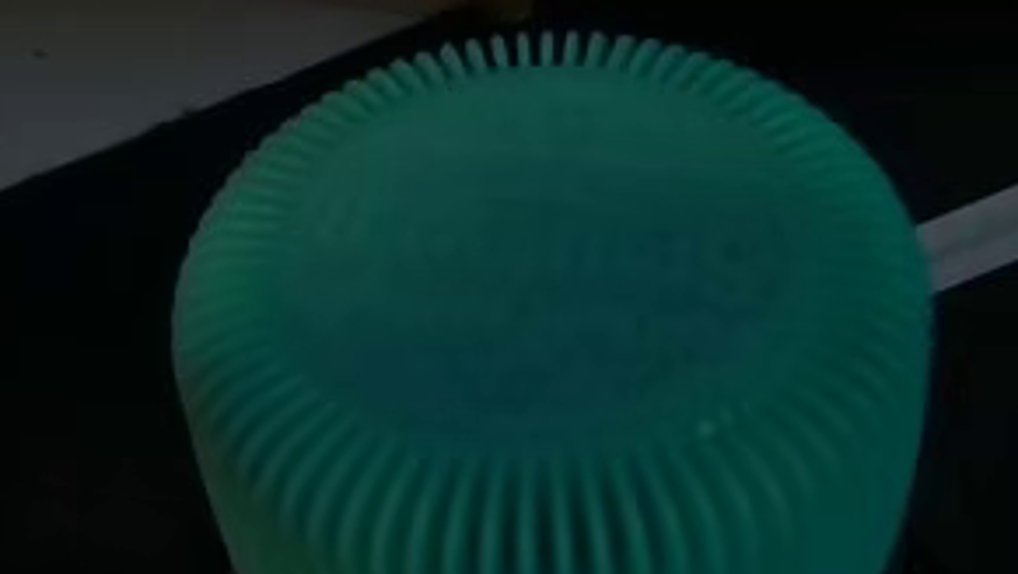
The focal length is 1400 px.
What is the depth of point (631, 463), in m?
0.061
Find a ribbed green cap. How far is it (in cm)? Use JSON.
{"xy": [554, 393], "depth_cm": 6.2}
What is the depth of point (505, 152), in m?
0.071
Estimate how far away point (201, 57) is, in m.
0.647
